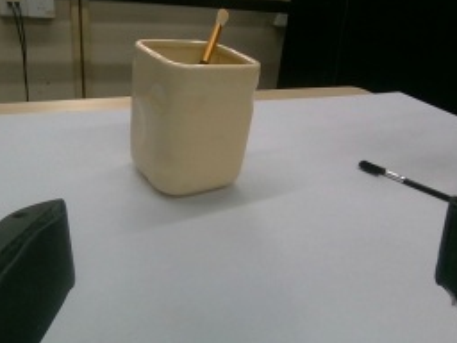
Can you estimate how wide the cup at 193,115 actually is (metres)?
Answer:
0.095 m
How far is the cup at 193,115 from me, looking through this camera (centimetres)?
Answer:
27.9 cm
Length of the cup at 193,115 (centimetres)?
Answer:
13.5 cm
